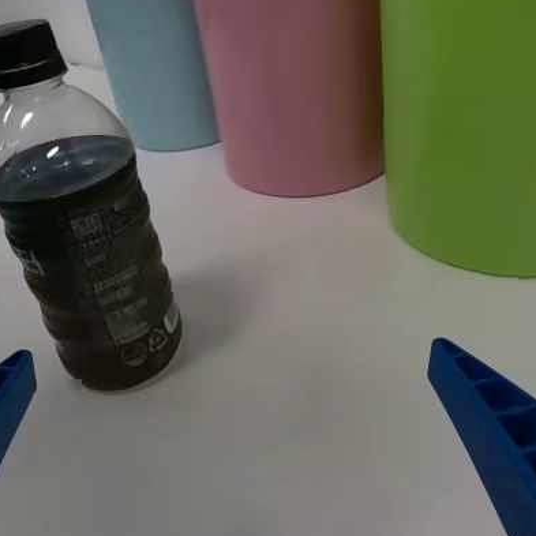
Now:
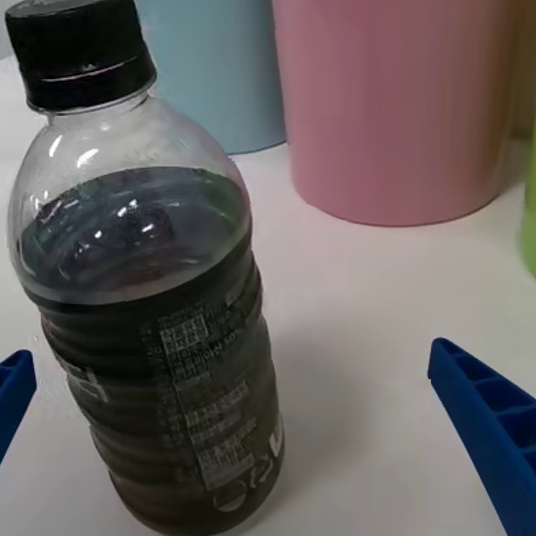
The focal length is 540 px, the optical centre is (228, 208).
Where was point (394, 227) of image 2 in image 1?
[297, 198]
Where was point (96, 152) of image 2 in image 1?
[32, 114]
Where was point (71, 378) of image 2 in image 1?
[23, 263]
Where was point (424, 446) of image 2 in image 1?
[280, 334]
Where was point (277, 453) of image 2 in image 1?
[171, 331]
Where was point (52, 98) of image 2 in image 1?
[4, 82]
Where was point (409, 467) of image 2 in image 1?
[266, 345]
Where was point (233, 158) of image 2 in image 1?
[183, 153]
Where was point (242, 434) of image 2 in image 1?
[137, 305]
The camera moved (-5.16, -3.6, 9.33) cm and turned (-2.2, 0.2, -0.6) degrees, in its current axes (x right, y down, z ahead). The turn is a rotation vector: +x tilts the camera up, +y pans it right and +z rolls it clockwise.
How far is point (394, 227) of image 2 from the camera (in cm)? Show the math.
In image 1: (297, 198)
Lens distortion: small
With the camera's turn undone = (297, 198) rotated by (2.2, -0.2, 0.6) degrees = (295, 178)
Shift in x = 295 - 394 = -99 px
Pixels from centre = 295 - 228 = 67 px
Depth = (focal length × move right - pixels from centre × move ahead) / shift = (540 × (-5.16) - 67 × 9.33) / (-99) = (-2786.4 - 625.11) / (-99) = -3411.51 / (-99) = 34.5 cm
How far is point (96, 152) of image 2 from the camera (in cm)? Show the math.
In image 1: (32, 114)
Lens distortion: small
With the camera's turn undone = (32, 114) rotated by (2.2, -0.2, 0.6) degrees = (29, 90)
Shift in x = 29 - 96 = -67 px
Pixels from centre = 29 - 228 = -199 px
Depth = (focal length × move right - pixels from centre × move ahead) / shift = (540 × (-5.16) - (-199) × 9.33) / (-67) = (-2786.4 - (-1856.67)) / (-67) = -929.73 / (-67) = 13.9 cm
